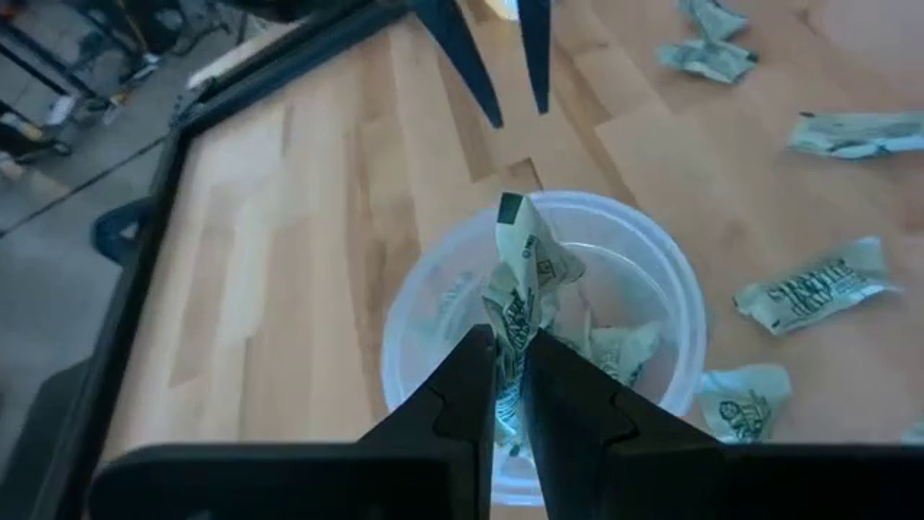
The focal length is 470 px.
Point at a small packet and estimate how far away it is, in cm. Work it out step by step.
Position in the image: (787, 302)
Edges: (806, 268), (825, 316)
Apparent span = √((825 - 806)² + (316 - 268)²) = 52 px
Actual span ≈ 2.1 cm
Depth = focal length × actual span / apparent span = 470 × 2.1 / 52 = 19.0 cm
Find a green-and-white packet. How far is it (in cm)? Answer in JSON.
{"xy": [848, 136], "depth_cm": 21.9}
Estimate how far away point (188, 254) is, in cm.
42.2
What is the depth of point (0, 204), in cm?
335.5
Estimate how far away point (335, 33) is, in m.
0.498
